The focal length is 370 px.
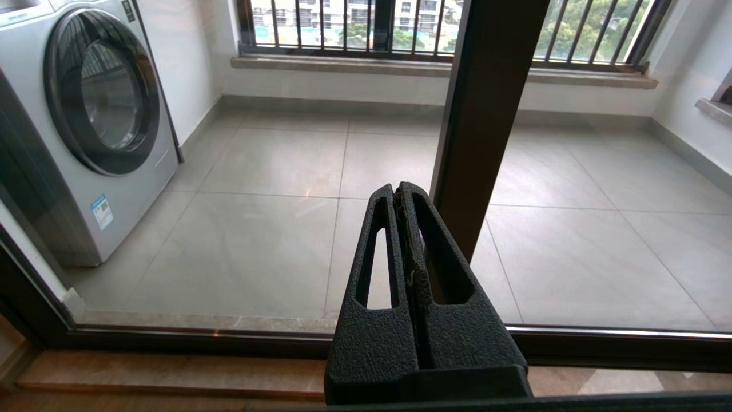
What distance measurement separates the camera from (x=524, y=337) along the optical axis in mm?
942

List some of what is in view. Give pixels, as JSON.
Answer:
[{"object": "floor track", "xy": [172, 337]}]
